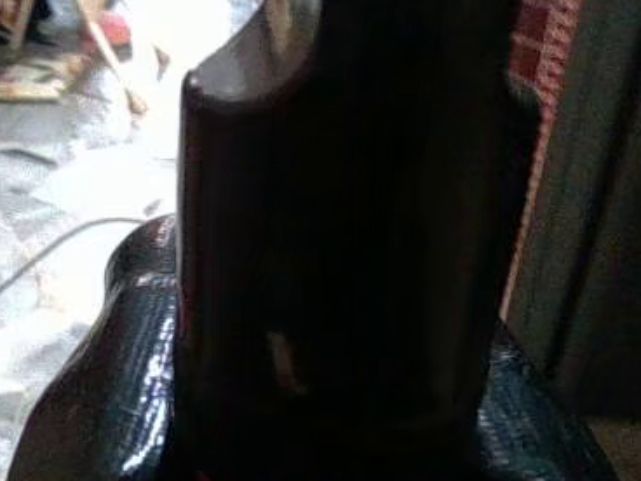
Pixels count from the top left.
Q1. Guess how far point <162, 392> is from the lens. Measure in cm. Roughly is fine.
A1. 6 centimeters or so.

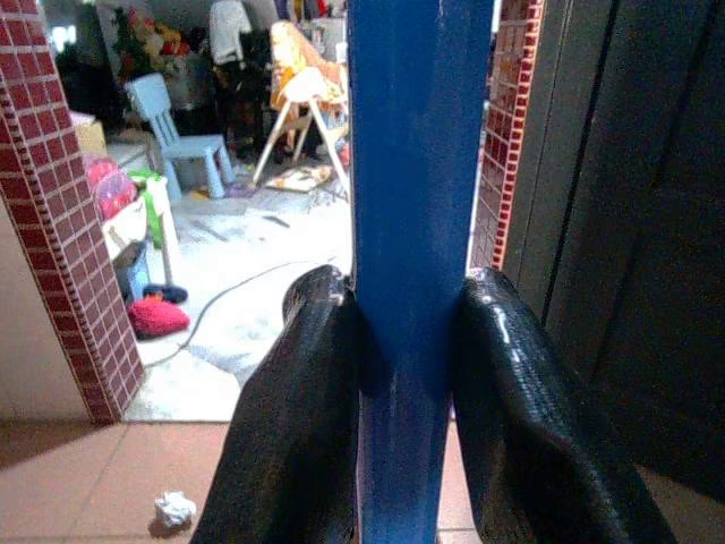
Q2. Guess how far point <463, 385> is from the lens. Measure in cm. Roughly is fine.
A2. 8 centimeters or so.

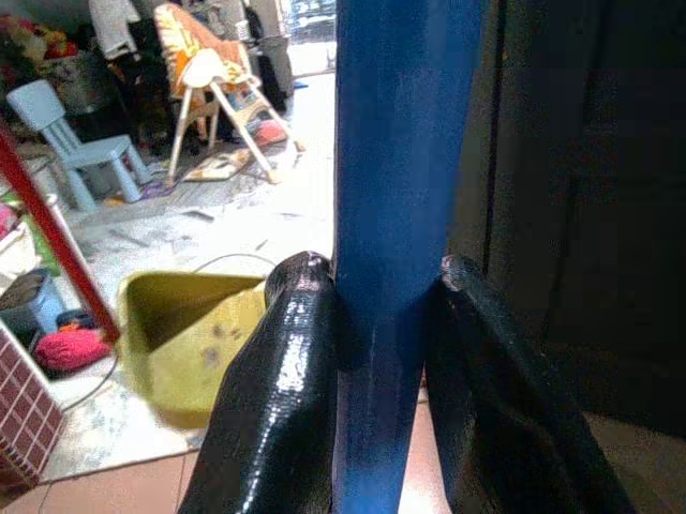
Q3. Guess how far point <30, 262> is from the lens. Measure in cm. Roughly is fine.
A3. 114 centimeters or so.

